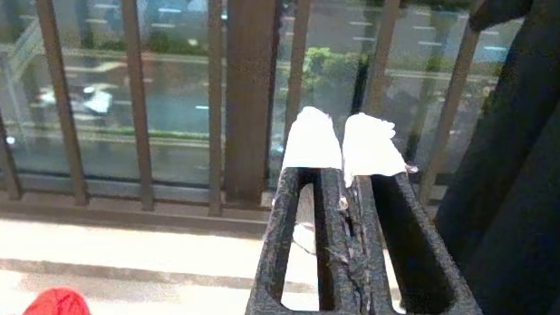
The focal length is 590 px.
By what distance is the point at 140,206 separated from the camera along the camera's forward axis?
117.2 centimetres

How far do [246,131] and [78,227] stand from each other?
401mm

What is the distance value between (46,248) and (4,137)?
233 millimetres

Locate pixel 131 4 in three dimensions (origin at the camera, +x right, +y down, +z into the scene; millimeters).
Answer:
(-235, -244, 926)

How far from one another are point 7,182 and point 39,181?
60mm

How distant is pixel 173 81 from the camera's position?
1.021m

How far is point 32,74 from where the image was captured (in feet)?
3.416

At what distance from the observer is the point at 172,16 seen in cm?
93.5

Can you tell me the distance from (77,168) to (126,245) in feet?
0.606

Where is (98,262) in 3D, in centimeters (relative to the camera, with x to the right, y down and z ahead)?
(-34.9, 20.2, 112.7)

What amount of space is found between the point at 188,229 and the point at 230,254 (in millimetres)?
106

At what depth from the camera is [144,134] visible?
1.117m

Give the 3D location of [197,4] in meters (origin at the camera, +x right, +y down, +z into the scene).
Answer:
(-0.128, -0.242, 0.917)

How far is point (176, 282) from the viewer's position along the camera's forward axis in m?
1.215

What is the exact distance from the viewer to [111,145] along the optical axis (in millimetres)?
1145

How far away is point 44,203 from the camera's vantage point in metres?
1.174

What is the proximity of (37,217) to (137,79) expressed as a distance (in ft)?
1.241

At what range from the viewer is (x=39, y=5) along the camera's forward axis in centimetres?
94.2
